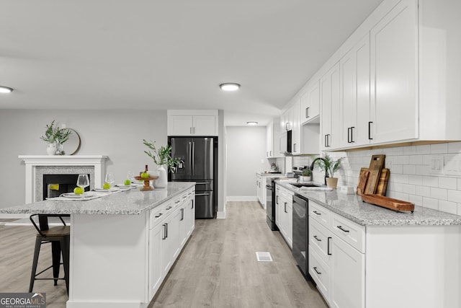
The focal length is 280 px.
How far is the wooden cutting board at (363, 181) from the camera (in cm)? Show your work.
Edge pixels: (365, 167), (360, 195)
Actual size ≈ 27.9 cm
Apparent size = sqrt((365 - 360)^2 + (195 - 167)^2) = 28 px
Depth = focal length * actual size / apparent size = 280 * 27.9 / 28 = 279.0 cm
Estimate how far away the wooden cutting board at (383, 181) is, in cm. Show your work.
Edge pixels: (386, 168), (380, 195)
Actual size ≈ 25.5 cm
Apparent size = sqrt((386 - 380)^2 + (195 - 168)^2) = 28 px
Depth = focal length * actual size / apparent size = 280 * 25.5 / 28 = 255.0 cm
